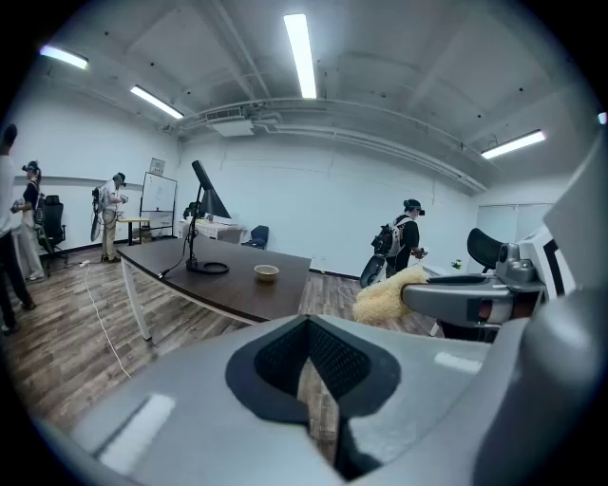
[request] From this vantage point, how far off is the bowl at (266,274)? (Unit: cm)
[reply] ~62.6 cm.
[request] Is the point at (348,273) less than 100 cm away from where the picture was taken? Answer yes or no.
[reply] No.
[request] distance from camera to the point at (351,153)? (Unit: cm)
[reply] ~257.6 cm.
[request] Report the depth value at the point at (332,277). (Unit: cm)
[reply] ~288.7 cm.
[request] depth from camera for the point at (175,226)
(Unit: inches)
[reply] ~124.5 in.
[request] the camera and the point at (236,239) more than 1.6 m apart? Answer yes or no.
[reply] Yes.
